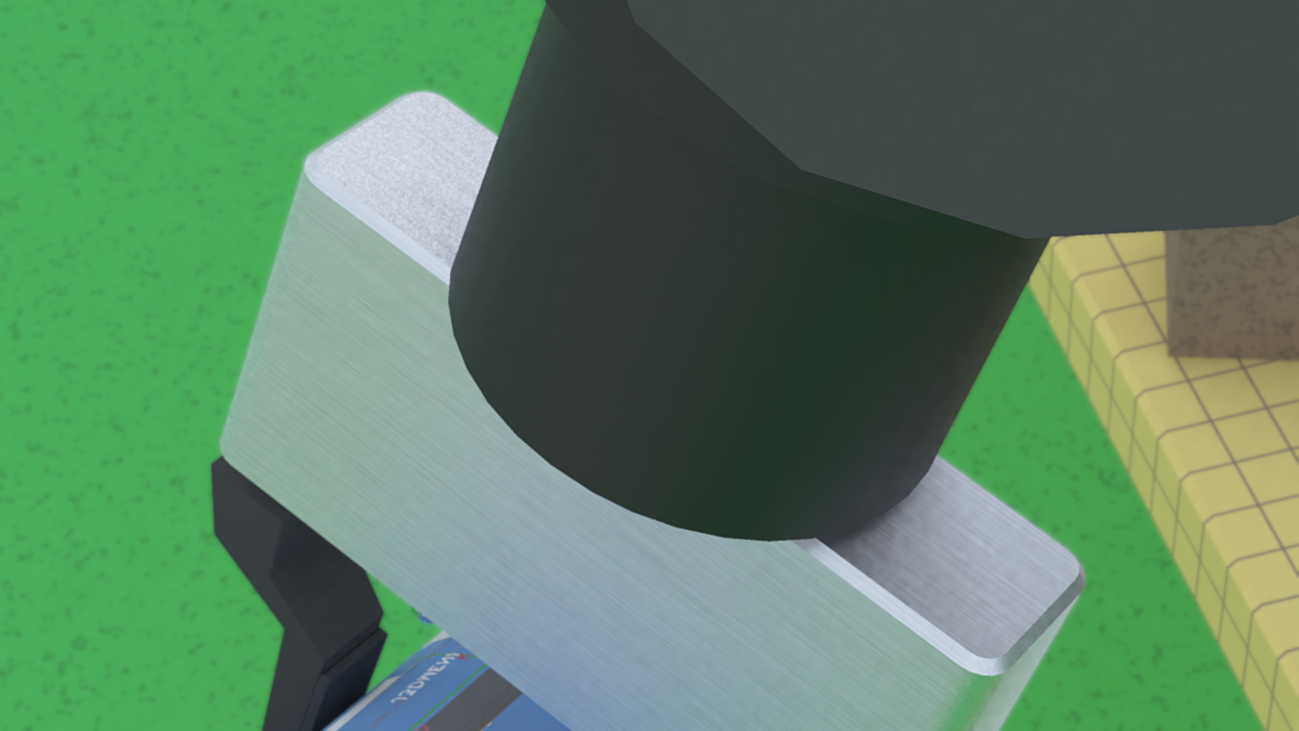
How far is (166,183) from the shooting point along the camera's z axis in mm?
1991

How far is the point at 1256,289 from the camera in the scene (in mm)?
738

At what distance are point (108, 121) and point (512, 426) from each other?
1693mm

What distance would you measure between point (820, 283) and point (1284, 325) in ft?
1.354

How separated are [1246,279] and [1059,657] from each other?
3.191ft

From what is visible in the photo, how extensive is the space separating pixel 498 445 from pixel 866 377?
6.5 centimetres

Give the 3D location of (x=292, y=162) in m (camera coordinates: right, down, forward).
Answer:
(-0.222, -0.126, 1.999)

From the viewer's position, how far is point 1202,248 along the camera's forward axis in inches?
28.75

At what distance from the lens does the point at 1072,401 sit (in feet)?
5.979

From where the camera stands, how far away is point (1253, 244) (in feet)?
2.389

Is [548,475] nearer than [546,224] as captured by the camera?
No

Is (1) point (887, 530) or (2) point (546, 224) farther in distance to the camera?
(1) point (887, 530)

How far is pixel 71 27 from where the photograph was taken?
6.908 feet

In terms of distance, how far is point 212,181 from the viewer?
1990mm

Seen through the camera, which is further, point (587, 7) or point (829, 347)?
point (829, 347)

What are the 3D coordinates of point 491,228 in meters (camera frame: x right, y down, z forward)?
(-0.019, -0.016, 0.380)

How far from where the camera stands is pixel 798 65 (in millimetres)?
297

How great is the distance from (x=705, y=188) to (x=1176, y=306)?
1.354 ft

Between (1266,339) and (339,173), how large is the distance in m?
0.385

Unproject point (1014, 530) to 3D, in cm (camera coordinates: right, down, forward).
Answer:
(4.6, 2.1, 40.2)

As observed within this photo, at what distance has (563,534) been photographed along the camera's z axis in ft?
1.355

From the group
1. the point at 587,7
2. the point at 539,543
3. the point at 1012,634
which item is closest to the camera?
the point at 587,7

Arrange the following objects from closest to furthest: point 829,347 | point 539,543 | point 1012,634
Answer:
point 829,347, point 1012,634, point 539,543
